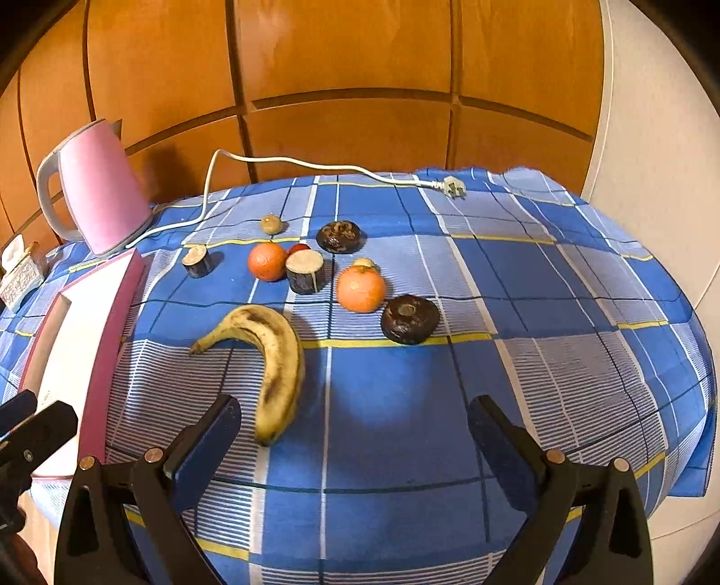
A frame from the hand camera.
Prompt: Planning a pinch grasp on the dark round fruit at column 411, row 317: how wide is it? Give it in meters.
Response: around 0.040 m

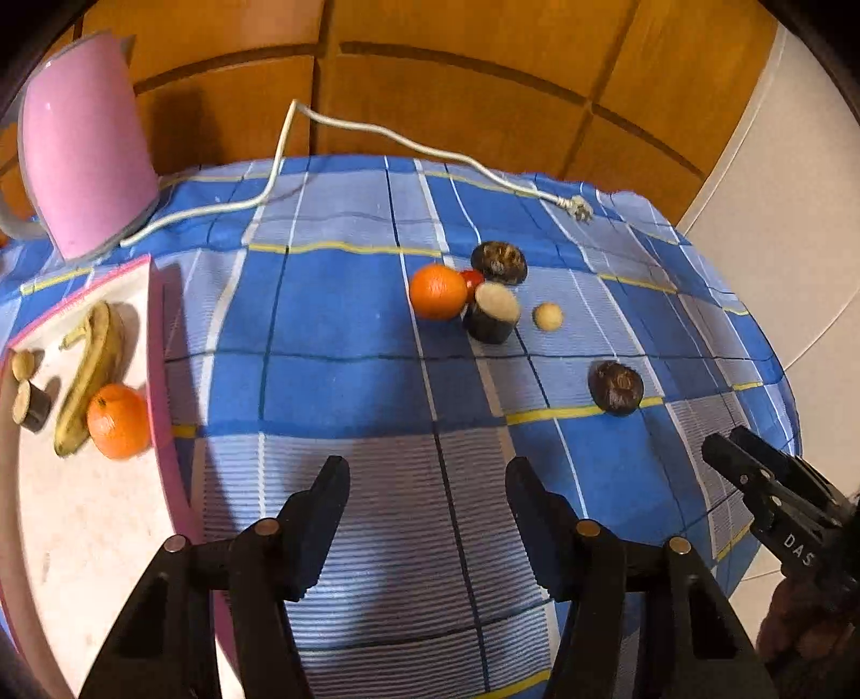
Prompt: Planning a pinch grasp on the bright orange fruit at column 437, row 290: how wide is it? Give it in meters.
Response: around 0.037 m

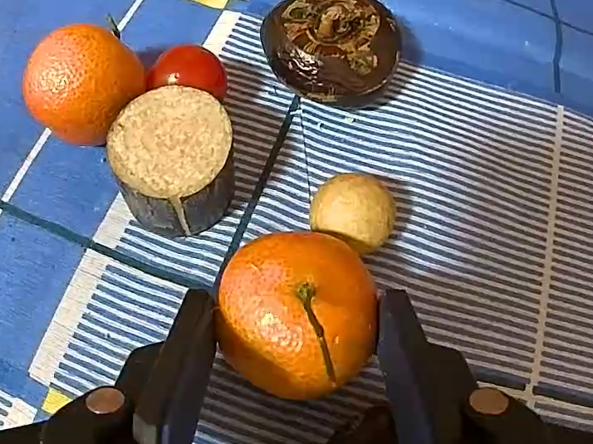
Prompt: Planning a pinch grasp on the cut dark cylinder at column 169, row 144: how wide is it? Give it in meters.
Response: around 0.033 m

